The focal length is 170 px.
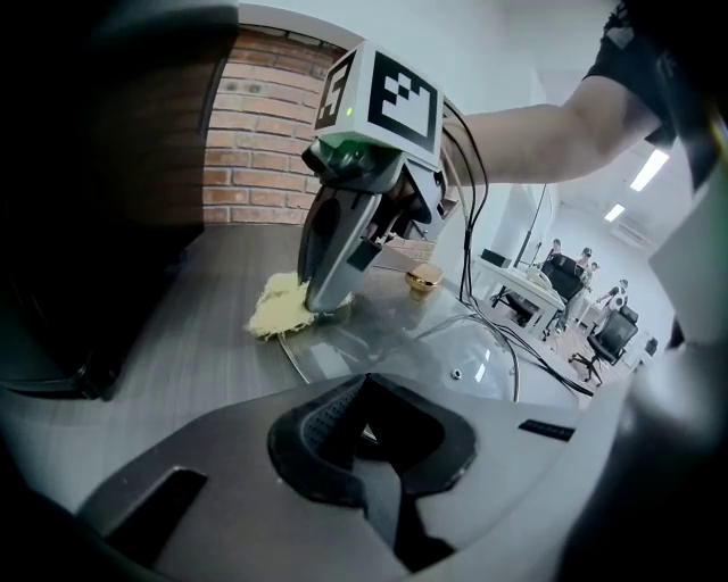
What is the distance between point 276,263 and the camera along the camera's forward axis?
0.284 meters

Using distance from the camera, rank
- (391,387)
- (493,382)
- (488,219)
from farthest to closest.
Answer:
(488,219)
(493,382)
(391,387)

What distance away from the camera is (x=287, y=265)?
0.285 m

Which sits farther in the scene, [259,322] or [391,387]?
[259,322]

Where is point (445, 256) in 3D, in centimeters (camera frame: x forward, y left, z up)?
(100.4, -50.2, 20.6)

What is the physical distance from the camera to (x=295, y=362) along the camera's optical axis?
5.14 inches

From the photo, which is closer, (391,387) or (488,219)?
(391,387)

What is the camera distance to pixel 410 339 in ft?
0.605

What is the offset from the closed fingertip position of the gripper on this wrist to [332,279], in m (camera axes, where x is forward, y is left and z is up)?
(0.010, 0.031, 0.061)

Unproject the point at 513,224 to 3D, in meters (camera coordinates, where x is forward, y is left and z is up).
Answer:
(1.140, -1.265, 0.553)

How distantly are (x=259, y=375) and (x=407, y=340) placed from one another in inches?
5.75

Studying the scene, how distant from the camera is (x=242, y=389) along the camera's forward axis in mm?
98

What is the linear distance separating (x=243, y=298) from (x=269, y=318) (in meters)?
0.090

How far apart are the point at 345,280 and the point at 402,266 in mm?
312

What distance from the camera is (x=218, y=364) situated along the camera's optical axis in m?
0.107

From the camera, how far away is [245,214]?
1.550ft

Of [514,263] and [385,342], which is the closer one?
[385,342]

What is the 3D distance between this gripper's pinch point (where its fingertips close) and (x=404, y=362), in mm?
59

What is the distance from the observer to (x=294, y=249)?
0.360m

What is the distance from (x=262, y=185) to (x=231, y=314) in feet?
1.666

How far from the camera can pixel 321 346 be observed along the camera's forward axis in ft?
0.501

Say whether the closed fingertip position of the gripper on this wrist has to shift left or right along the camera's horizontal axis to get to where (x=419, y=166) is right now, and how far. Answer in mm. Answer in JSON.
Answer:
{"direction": "right", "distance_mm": 26}

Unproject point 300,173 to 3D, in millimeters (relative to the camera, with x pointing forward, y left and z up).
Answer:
(499, 217, 395)

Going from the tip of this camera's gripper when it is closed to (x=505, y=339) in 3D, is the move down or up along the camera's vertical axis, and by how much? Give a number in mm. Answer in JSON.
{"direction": "down", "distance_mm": 26}

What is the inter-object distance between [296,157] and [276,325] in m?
0.595

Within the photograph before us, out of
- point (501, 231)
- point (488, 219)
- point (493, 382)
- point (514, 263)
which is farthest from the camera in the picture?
point (514, 263)

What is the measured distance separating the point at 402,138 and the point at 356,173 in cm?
3.8
